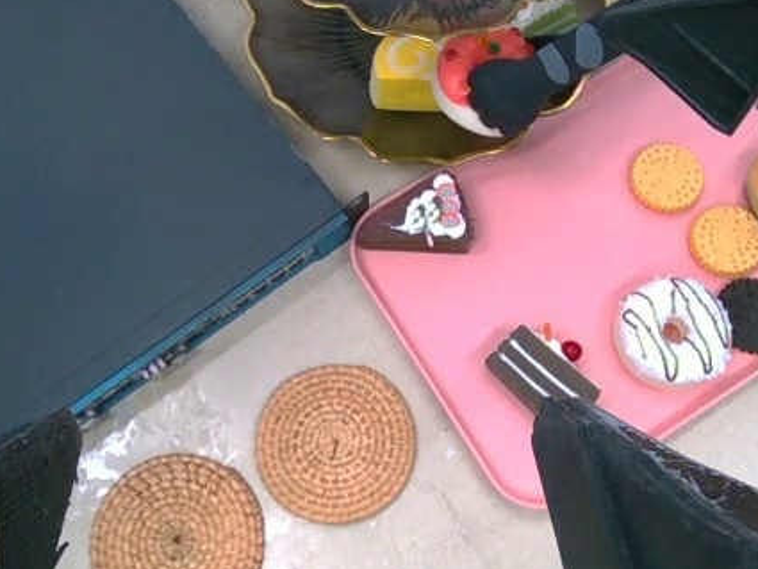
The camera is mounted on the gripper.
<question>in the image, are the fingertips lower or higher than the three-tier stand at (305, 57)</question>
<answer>lower</answer>
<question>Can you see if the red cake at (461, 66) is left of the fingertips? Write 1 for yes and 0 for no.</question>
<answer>0</answer>
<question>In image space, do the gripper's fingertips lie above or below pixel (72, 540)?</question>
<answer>above</answer>
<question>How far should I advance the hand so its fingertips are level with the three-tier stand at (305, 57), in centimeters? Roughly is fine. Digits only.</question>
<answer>39</answer>
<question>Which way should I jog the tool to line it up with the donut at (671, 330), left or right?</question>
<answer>right</answer>
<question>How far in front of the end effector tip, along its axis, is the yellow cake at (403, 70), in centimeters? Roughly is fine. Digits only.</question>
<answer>35</answer>
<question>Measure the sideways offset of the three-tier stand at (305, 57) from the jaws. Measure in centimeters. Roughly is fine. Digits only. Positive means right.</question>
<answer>-3</answer>
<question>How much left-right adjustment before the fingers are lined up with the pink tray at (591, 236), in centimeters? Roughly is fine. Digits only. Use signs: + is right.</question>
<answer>16</answer>
